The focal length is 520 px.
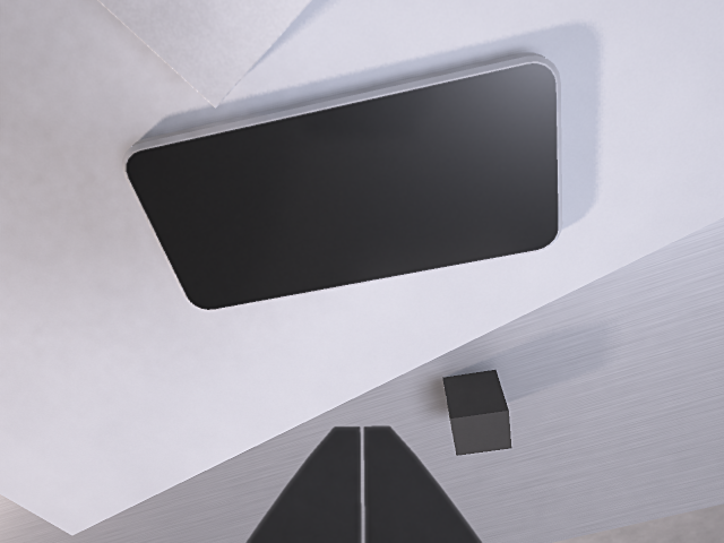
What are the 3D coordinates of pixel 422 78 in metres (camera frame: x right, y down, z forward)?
(0.019, -0.062, 0.168)

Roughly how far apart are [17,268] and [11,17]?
0.321ft

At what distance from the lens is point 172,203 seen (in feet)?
0.62

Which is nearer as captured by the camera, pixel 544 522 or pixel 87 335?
pixel 87 335

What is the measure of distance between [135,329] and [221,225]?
74 mm

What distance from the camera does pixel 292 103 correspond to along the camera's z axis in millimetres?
178

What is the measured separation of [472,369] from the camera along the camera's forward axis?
24.7 cm

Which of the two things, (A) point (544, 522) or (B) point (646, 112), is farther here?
(A) point (544, 522)

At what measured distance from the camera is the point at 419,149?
17.8 centimetres

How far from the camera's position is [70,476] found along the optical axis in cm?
28.6

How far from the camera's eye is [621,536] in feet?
5.58

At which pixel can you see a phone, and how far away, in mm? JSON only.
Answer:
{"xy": [359, 184], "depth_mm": 185}

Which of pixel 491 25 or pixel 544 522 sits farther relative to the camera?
pixel 544 522

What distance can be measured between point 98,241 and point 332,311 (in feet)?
0.32

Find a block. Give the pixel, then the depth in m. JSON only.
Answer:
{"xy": [477, 412], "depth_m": 0.228}

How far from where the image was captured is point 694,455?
28.1 cm

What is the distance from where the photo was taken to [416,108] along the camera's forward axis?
17.0 cm

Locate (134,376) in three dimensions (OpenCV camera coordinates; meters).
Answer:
(-0.107, 0.049, 0.246)

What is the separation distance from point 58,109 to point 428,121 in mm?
126
